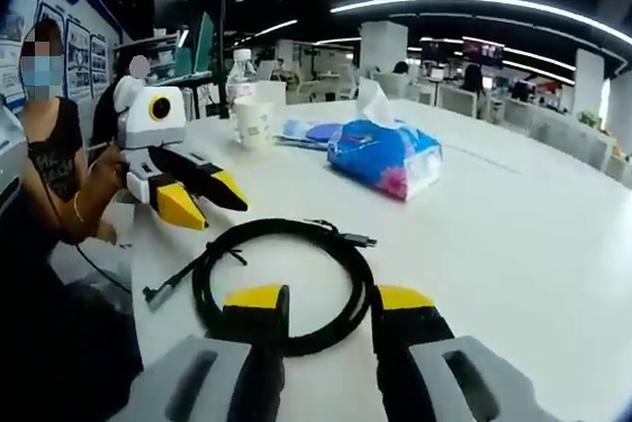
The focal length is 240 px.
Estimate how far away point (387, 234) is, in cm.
21.4
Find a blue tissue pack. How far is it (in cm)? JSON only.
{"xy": [397, 160], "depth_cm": 27.0}
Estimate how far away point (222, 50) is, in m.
0.86
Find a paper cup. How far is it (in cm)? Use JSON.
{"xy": [254, 114], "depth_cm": 36.5}
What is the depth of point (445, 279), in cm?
16.1
